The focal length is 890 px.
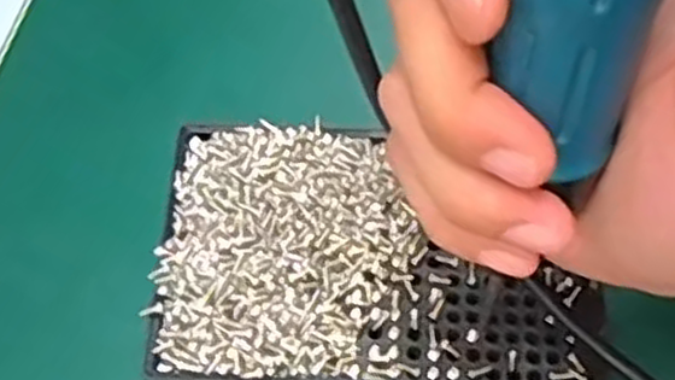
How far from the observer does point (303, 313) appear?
0.896ft

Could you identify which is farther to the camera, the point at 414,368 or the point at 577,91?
the point at 414,368

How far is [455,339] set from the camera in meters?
0.275

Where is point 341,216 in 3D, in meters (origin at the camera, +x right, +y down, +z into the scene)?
(0.001, 0.009, 0.287)

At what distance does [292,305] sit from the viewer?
0.895 feet

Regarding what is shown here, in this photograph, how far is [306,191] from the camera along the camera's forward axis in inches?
11.29

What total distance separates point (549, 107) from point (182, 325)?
0.140 m

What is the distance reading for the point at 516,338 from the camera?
27.5cm

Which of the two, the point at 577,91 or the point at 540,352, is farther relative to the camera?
the point at 540,352

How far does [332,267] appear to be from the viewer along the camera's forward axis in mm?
281

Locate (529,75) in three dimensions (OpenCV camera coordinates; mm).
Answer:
(38, -22, 174)

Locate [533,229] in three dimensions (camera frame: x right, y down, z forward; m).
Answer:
(0.042, 0.009, 0.192)

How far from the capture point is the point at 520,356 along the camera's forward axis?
272 millimetres

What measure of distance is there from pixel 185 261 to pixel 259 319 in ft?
0.100

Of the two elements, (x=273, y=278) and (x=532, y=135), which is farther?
(x=273, y=278)

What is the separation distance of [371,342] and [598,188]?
100 millimetres

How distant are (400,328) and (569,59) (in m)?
0.130

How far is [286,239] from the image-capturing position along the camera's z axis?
280 millimetres

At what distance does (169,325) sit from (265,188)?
0.169ft

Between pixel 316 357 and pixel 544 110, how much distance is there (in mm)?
121

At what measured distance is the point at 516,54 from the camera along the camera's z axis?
0.566ft
